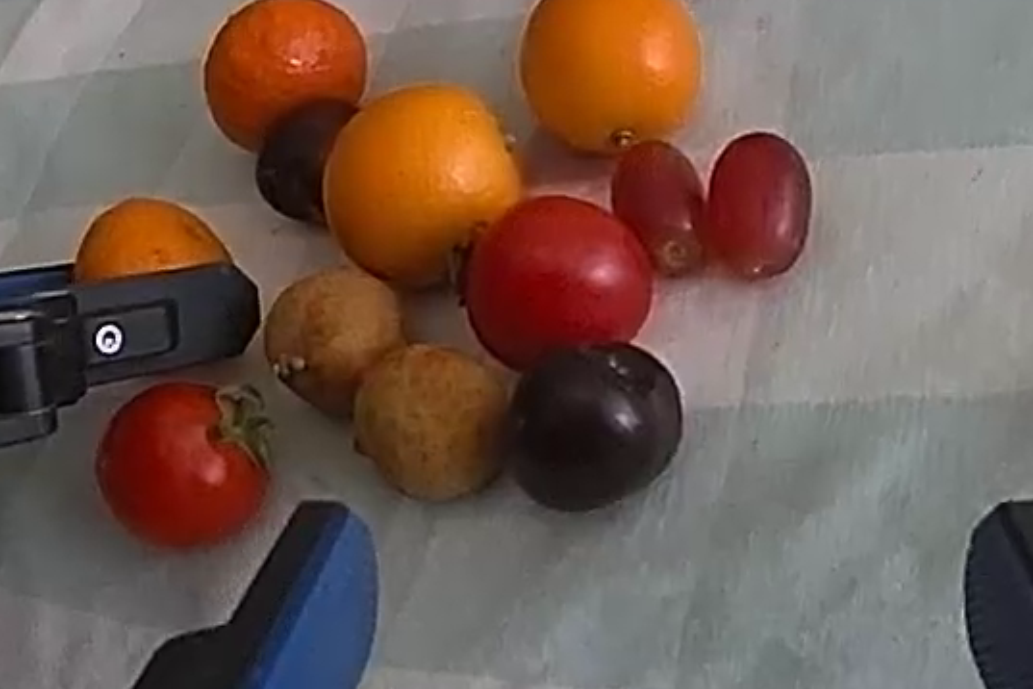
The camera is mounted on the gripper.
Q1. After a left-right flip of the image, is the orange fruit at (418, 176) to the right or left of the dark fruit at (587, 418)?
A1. Right

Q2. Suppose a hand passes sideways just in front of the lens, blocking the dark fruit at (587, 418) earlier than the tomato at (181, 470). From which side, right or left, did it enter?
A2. Right

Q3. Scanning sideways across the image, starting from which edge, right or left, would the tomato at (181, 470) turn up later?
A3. Right

